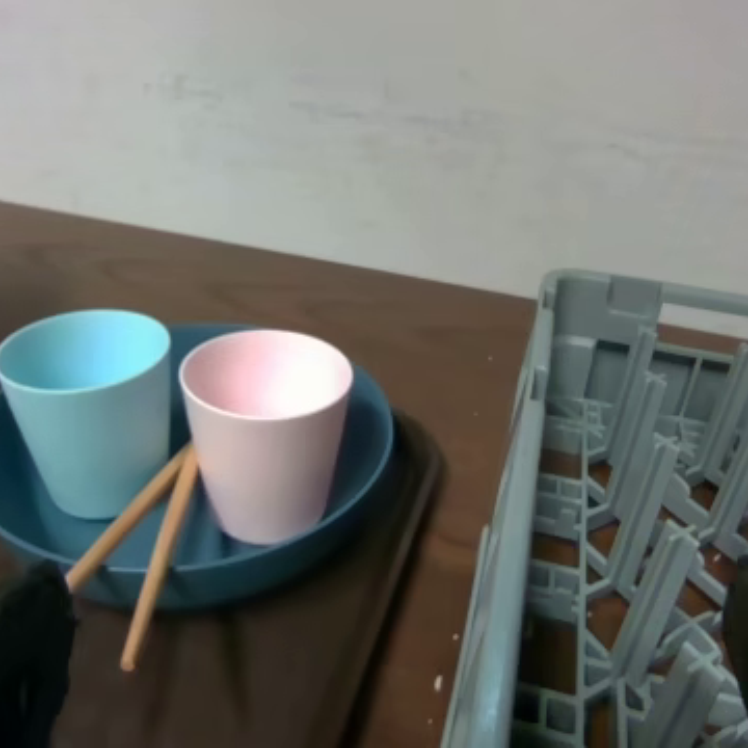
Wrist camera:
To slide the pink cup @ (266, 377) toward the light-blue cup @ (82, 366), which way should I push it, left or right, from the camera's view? left
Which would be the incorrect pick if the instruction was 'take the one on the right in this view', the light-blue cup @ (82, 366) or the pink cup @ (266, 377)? the light-blue cup
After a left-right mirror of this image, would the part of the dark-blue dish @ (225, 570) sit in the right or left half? right
